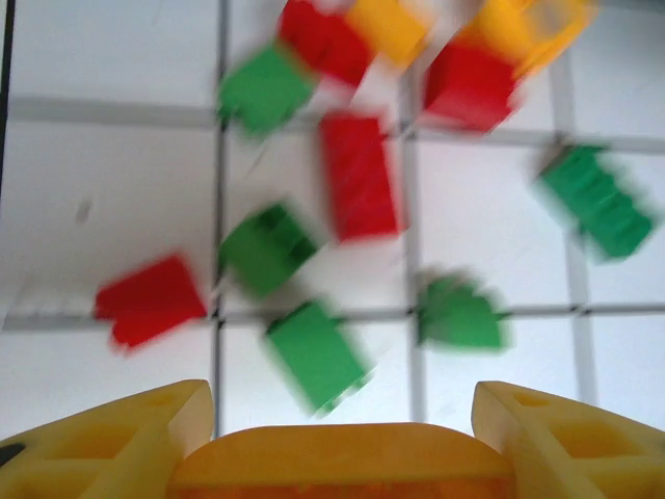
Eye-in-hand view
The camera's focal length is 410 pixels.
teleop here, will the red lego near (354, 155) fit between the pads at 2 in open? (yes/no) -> Yes.
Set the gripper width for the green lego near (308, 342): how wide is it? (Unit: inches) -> 1.0
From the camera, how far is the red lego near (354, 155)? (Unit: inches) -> 7.9
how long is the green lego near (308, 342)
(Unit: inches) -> 1.6
